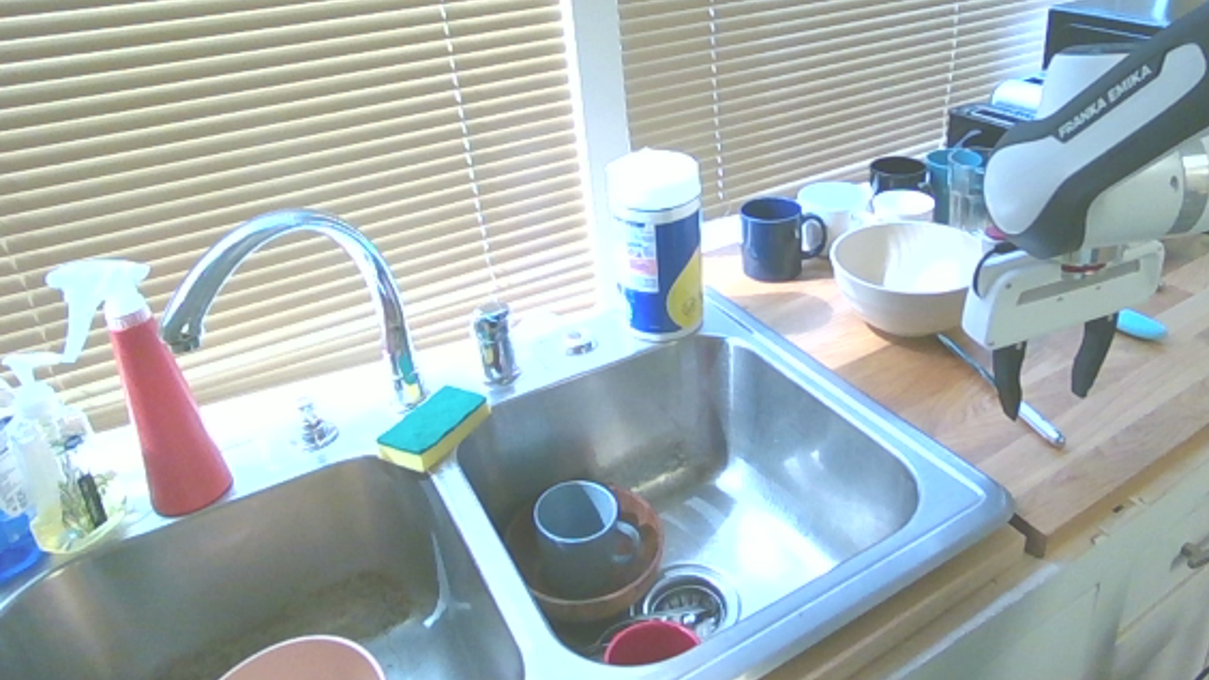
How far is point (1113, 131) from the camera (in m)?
0.515
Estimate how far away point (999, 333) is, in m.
0.731
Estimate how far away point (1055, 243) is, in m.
0.581
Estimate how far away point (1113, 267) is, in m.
0.756
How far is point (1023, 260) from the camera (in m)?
0.729
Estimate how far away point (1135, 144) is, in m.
0.501
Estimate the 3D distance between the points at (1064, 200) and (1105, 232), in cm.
5.0
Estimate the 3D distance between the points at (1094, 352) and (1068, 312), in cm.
7.7
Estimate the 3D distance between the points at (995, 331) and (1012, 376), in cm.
6.8
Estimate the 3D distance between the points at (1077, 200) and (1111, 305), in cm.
27.2
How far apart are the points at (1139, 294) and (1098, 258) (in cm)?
11.0
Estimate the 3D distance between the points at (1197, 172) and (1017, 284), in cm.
17.6
